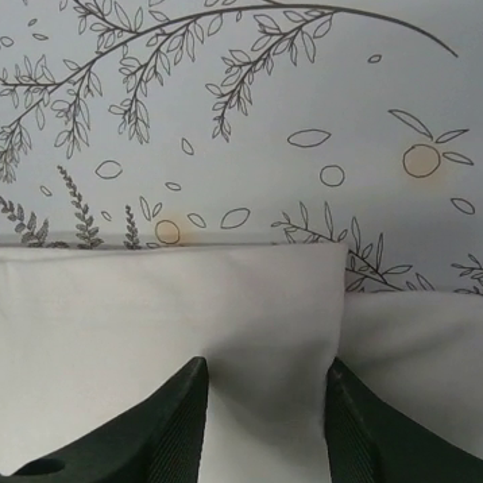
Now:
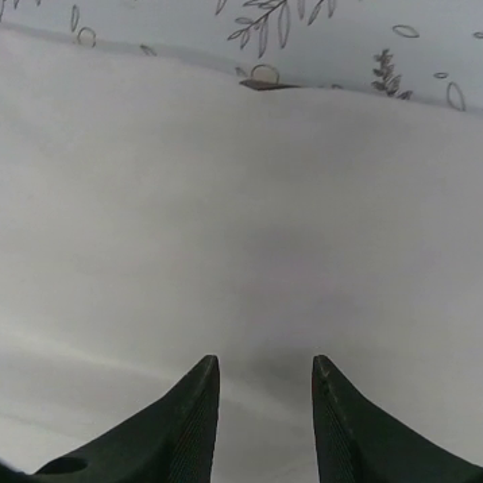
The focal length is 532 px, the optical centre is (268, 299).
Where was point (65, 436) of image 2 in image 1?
out of view
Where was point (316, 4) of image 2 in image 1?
out of view
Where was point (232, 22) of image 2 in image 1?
out of view
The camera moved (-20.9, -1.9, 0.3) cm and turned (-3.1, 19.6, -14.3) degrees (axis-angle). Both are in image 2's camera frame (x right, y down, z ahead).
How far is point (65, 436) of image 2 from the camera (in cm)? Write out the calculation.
Match in image 1: out of view, so can't triangulate
Estimated depth ≈ 21.3 cm
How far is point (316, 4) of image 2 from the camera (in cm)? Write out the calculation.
Match in image 1: out of view, so can't triangulate
Estimated depth ≈ 14.4 cm
